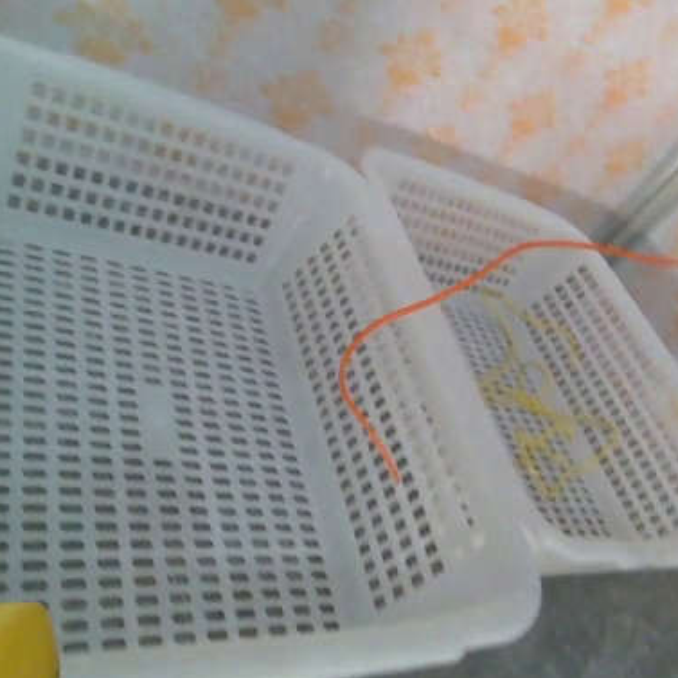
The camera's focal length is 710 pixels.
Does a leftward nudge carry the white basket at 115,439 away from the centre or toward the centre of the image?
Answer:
away from the centre
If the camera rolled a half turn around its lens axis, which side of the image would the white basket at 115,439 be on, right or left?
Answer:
right
